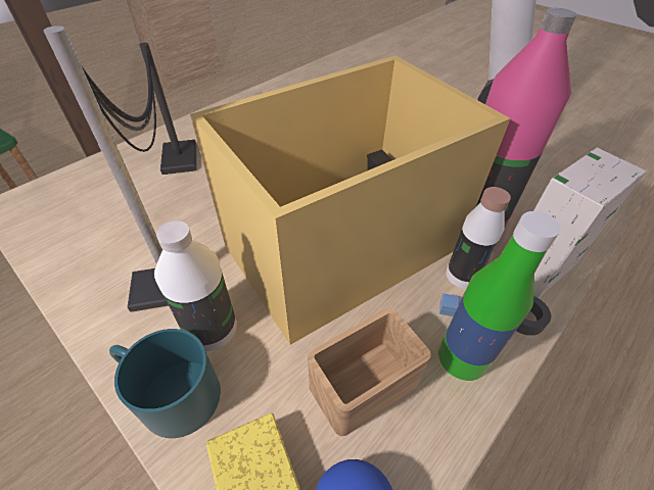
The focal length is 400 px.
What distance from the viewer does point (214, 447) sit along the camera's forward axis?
14.93 inches

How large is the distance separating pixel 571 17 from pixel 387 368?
42.6 centimetres

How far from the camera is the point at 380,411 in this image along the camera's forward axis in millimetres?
438

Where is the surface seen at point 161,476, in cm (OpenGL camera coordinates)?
(-16.5, -23.2, -39.6)

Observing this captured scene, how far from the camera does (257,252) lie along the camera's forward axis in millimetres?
442

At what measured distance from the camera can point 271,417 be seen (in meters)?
0.399

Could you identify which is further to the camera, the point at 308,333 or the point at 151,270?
the point at 151,270

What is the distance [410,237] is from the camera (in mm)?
492

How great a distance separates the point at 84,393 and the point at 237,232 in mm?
1164

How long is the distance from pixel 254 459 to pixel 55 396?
1.249m

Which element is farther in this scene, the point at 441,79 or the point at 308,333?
the point at 441,79

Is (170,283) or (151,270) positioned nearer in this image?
(170,283)

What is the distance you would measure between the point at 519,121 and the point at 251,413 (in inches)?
17.94

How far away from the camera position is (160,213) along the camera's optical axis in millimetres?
651

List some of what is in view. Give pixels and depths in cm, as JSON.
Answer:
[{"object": "block", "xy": [449, 304], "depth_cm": 51.3}, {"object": "bin", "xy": [365, 369], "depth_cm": 47.2}, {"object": "bottle", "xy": [530, 103], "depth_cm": 44.7}]

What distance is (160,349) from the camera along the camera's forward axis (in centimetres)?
43.9

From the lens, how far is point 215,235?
62.0cm

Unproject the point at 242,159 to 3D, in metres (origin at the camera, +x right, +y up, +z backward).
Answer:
(-0.109, 0.110, -0.510)
